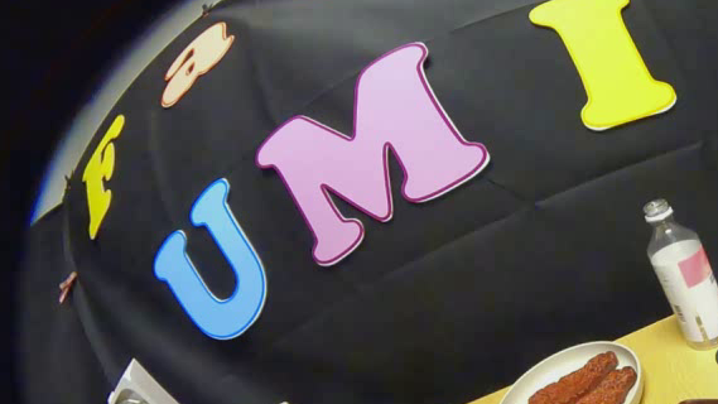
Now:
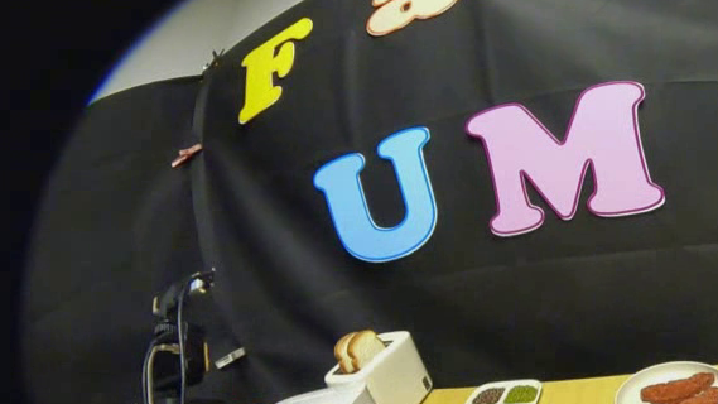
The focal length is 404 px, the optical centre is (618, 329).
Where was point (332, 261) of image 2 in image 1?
[204, 350]
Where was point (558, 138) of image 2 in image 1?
[347, 133]
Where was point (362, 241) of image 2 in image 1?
[214, 320]
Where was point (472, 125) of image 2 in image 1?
[262, 156]
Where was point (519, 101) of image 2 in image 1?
[299, 112]
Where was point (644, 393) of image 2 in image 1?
[532, 403]
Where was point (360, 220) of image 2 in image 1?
[203, 298]
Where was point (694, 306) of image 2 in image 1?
[575, 273]
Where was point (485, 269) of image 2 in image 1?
[333, 307]
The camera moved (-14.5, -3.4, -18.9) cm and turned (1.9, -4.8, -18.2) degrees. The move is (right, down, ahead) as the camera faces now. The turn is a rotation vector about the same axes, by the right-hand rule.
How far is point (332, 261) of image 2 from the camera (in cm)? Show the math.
Match in image 1: (204, 350)
Lens distortion: too large to triangulate
Depth: about 78.7 cm
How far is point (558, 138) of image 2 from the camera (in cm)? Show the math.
Match in image 1: (347, 133)
Lens distortion: too large to triangulate
Depth: about 69.9 cm
